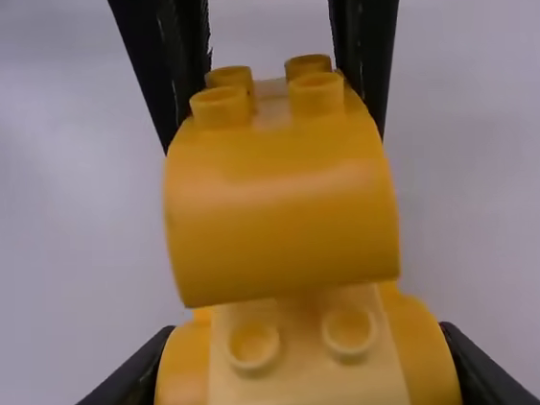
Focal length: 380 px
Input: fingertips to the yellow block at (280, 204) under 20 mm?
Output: Nope
